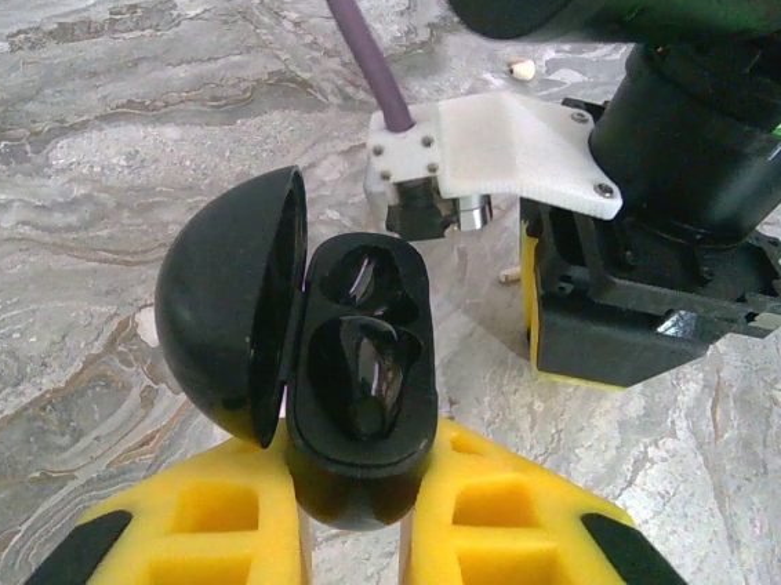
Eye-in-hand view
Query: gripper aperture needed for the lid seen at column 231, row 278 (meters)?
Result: approx. 0.020 m
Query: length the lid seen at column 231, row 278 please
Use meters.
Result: approx. 0.036 m
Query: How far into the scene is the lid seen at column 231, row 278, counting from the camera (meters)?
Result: approx. 0.071 m
